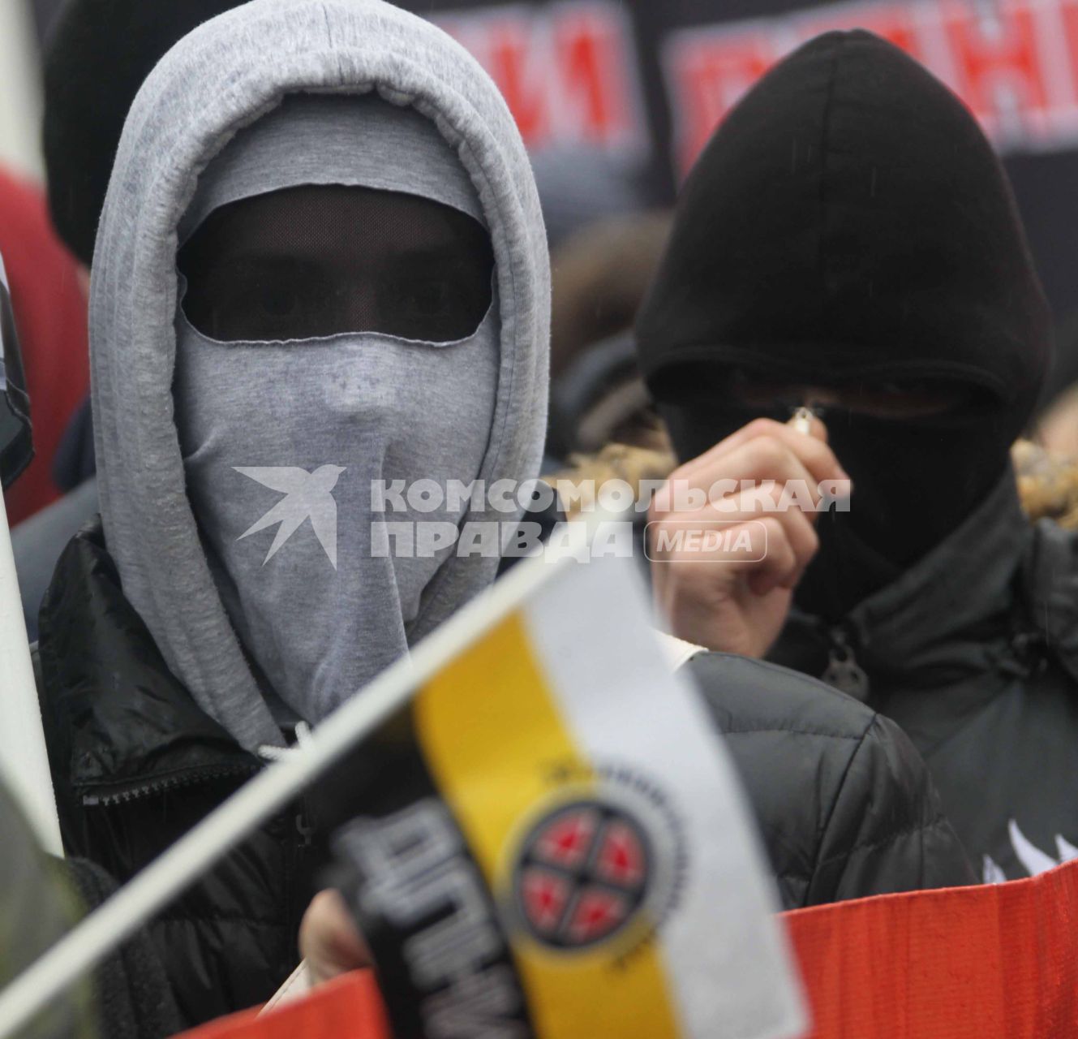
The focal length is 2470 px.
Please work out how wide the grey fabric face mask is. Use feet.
approx. 0.6 ft
